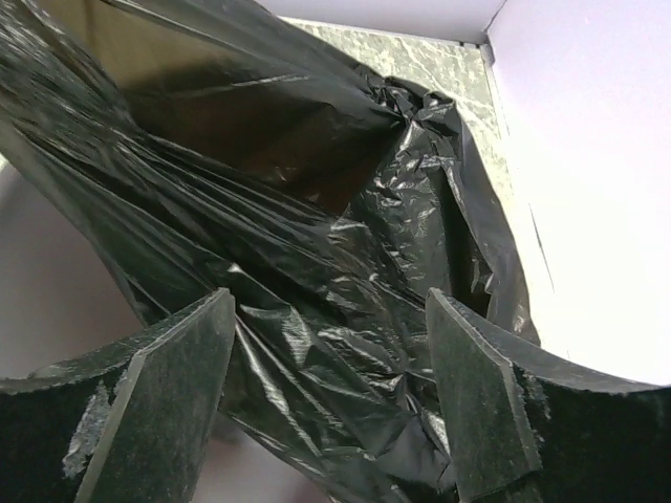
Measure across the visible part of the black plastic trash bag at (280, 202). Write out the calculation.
Actual size ≈ 16.2 cm
Edge pixels: (149, 323), (409, 84)
Size in the image = sqrt((409 - 149)^2 + (323 - 84)^2) = 353 px
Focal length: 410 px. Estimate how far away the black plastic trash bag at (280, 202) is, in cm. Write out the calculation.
Distance = focal length * actual size / size in the image = 410 * 16.2 / 353 = 18.8 cm
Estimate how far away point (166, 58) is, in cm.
16.2
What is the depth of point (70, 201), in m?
0.165
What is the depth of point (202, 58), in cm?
16.4
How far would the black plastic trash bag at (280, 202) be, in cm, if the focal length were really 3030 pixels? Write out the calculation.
Distance = focal length * actual size / size in the image = 3030 * 16.2 / 353 = 139.1 cm
